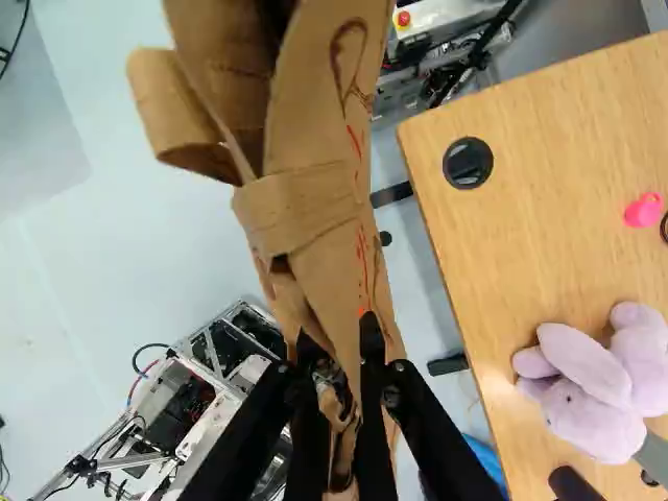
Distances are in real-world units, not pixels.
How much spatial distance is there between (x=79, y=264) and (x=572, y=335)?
5.927 ft

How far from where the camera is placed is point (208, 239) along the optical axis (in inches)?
45.49

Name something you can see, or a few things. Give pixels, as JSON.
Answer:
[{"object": "bag", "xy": [313, 213]}]

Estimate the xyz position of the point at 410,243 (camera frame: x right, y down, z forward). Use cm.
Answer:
(32.0, -7.9, 117.7)

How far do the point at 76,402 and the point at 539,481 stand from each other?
199.9 cm

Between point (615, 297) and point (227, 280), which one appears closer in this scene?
point (615, 297)

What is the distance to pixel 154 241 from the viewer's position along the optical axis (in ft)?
3.787

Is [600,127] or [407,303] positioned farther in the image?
[407,303]

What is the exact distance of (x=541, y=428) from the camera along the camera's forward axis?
53.0 cm

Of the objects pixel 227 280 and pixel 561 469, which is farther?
pixel 227 280

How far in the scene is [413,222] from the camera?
1.162 m

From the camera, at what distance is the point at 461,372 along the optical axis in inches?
50.02

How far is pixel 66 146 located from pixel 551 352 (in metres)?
1.855

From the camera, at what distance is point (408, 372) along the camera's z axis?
0.120 m

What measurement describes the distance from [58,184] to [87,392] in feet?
3.460

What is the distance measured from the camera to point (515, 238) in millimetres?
474

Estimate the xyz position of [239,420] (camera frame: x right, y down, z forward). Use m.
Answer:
(-0.041, 0.064, 0.100)

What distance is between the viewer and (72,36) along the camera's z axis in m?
1.015
